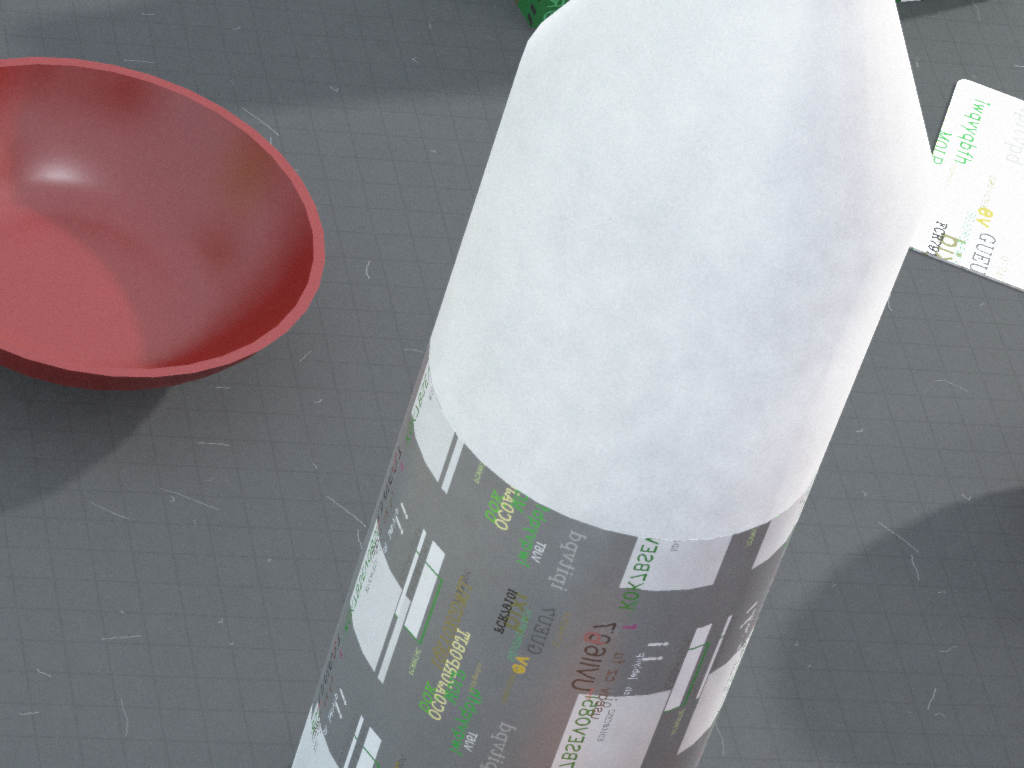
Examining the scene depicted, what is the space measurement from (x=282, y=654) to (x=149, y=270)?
134 mm

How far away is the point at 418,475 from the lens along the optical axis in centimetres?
99.8

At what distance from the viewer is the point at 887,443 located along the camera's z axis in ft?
4.119

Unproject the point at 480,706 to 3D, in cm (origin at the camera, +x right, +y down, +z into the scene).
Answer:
(-0.7, 7.0, 101.0)

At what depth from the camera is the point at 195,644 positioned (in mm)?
1136

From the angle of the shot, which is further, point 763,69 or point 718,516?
point 718,516

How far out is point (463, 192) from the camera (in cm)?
128.8

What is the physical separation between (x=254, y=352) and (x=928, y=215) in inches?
9.65

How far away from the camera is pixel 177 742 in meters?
1.111

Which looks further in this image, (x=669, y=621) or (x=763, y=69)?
(x=669, y=621)

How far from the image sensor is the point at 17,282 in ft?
3.968

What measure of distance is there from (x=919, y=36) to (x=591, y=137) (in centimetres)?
48.6

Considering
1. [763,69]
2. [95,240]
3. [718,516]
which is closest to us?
[763,69]

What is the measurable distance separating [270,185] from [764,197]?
333mm

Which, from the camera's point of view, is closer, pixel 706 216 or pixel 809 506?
pixel 706 216

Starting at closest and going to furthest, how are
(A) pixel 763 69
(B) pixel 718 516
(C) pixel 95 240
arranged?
(A) pixel 763 69 → (B) pixel 718 516 → (C) pixel 95 240

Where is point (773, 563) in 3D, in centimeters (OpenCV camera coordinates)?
(5.6, 3.9, 100.6)

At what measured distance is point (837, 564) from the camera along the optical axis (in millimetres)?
1215

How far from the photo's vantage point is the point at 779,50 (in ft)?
2.988

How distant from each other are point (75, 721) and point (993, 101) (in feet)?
1.318

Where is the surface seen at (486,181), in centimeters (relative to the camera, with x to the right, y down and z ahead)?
(-0.5, -4.2, 96.3)

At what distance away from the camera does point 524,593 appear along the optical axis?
0.987 meters

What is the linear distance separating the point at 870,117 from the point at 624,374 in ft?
0.238
